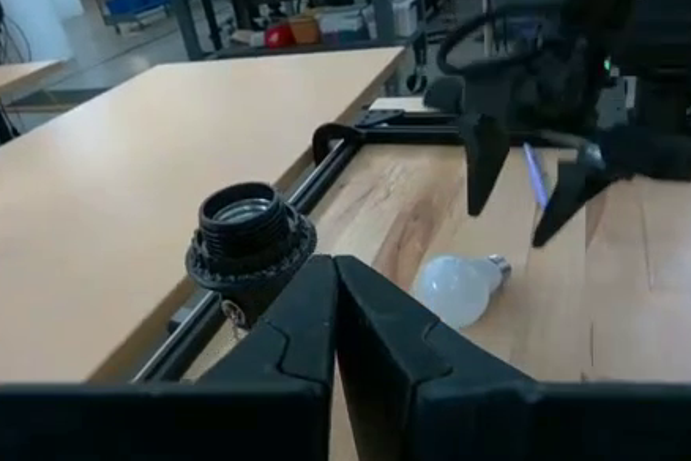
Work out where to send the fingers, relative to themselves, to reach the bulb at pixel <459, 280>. Move 13.0 cm right, 15.7 cm down and 26.9 cm forward.
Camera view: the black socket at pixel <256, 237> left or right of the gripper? Looks like left.
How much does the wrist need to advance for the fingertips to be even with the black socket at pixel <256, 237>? That'd be 7.5 cm.
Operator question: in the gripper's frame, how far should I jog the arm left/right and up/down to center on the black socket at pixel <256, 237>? To line the gripper up with the black socket at pixel <256, 237> in its own frame, it should move 2.2 cm left and 2.7 cm down.
